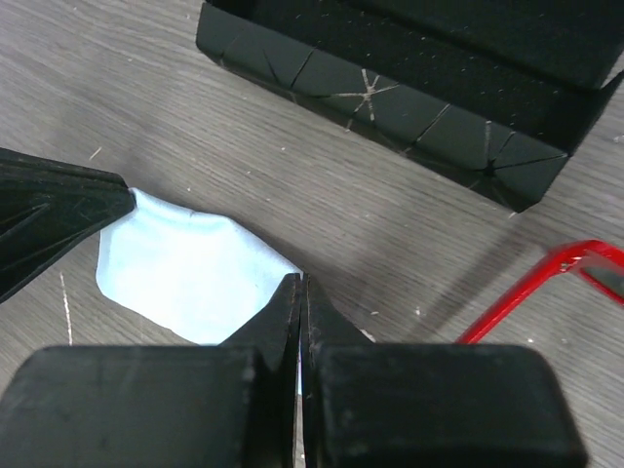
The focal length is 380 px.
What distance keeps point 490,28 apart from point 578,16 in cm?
2.9

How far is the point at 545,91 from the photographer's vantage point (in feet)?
0.497

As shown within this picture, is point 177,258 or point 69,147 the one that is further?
point 69,147

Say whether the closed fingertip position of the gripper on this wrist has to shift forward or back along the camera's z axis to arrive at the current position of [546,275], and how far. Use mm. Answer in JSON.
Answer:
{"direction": "back", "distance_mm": 27}

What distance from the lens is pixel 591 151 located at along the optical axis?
0.148 metres

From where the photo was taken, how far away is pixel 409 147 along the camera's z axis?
0.487 feet

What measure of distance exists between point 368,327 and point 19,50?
278mm

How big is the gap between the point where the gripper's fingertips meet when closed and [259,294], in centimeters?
3.3

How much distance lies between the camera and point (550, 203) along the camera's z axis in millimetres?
152

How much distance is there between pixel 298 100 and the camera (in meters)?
0.172

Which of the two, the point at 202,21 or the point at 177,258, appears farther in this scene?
the point at 177,258

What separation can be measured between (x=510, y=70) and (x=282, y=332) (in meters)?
0.144

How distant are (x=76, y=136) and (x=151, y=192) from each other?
0.067 metres

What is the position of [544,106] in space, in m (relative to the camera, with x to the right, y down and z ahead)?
(0.095, -0.053, 0.152)

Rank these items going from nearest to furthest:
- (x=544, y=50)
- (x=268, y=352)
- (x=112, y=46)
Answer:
(x=268, y=352) < (x=544, y=50) < (x=112, y=46)

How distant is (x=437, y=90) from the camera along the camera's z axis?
165 mm

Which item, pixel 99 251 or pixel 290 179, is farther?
pixel 99 251

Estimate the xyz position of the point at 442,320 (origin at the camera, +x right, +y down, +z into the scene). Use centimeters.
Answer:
(5.8, 3.5, 16.2)

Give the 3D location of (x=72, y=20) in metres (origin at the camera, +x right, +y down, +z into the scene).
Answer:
(-0.144, -0.134, 0.234)

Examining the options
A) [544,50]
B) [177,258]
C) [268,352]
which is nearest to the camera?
[268,352]

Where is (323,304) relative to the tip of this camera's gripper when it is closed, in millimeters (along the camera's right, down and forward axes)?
(7, 1, -40)

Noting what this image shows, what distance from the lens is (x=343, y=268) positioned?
0.176m

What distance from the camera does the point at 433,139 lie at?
13.9 cm

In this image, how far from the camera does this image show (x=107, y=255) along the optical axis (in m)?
0.206

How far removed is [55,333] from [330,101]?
0.685 feet

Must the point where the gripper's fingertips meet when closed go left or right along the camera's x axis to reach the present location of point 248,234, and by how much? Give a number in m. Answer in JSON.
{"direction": "left", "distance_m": 0.025}

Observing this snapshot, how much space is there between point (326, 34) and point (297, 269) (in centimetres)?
11.3
